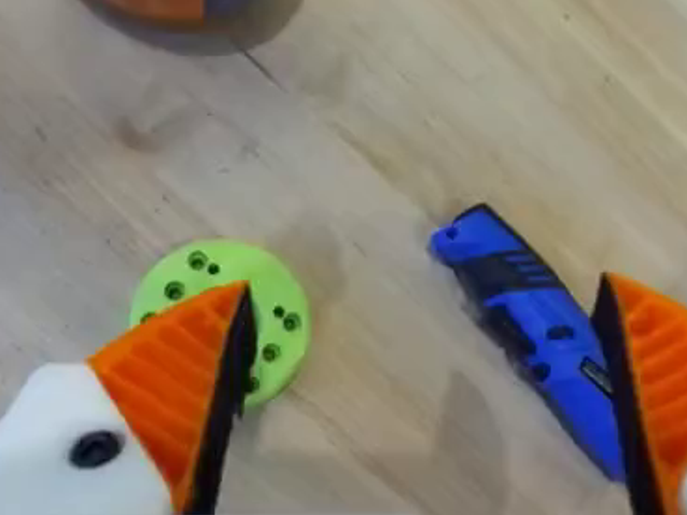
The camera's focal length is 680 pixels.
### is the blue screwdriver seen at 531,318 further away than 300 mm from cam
Yes

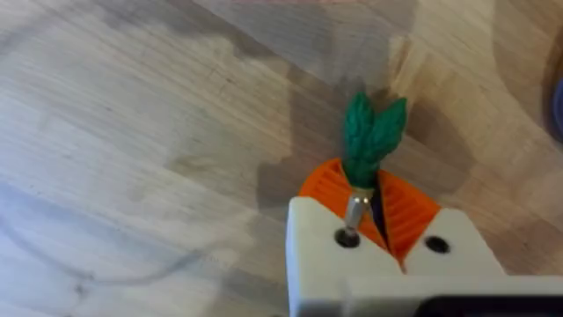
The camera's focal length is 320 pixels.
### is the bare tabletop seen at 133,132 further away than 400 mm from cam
No

